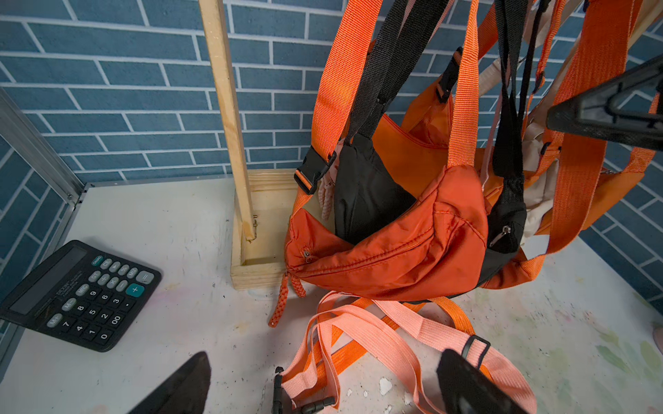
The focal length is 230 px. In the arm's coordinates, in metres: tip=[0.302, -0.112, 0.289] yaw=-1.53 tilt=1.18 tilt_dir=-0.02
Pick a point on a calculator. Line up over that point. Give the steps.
Calculator: at (79, 299)
Spot straight below the gripper: (291, 408)
Gap right in the image ~ -0.315 m
Gap up in the image ~ 0.113 m
Image right, in the arm's axes = (cos(yaw), sin(yaw)) = (cos(-1.53), sin(-1.53)) = (0.041, -0.999)
Image up, in the arm's axes = (-sin(yaw), cos(yaw)) = (0.999, 0.041)
Move = gap right * image right + gap up * image up = -0.315 * (0.041, -0.999) + 0.113 * (0.999, 0.041) = (0.100, 0.319) m
New position = tip + move = (0.302, -0.112) + (0.100, 0.319) = (0.402, 0.207) m
Length of the move = sqrt(0.100**2 + 0.319**2) = 0.334 m
Lined up to begin with (within 0.02 m)? 0.334 >= 0.02, so no
